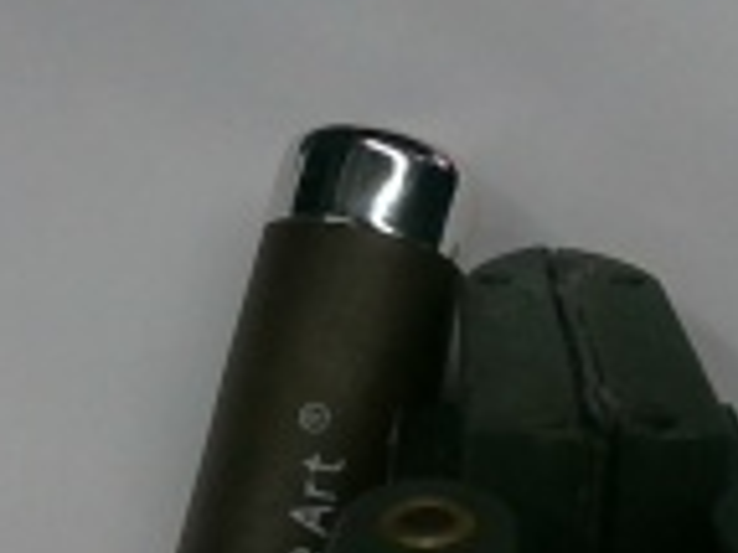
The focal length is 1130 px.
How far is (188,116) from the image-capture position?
4.81 inches

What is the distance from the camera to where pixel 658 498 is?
68 millimetres

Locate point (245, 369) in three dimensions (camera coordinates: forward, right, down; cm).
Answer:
(9.2, -1.0, 0.8)

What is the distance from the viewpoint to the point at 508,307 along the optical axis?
8.6 centimetres

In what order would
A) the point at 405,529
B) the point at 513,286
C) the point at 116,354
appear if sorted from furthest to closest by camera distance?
the point at 116,354, the point at 513,286, the point at 405,529

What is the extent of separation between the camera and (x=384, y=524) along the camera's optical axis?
0.212 ft

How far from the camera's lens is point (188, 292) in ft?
0.381

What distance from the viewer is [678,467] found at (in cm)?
6.7

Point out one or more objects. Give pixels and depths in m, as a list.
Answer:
- chrome-capped handle [322,379]: 0.085 m

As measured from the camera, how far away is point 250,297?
100mm

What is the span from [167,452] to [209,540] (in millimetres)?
30

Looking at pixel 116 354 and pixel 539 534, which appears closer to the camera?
pixel 539 534

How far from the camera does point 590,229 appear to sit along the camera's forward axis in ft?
0.387

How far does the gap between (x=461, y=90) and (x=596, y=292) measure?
0.142 ft

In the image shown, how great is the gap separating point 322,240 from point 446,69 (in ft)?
0.117

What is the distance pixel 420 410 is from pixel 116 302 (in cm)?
4.3

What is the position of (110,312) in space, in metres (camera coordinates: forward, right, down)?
(0.115, -0.026, 0.004)
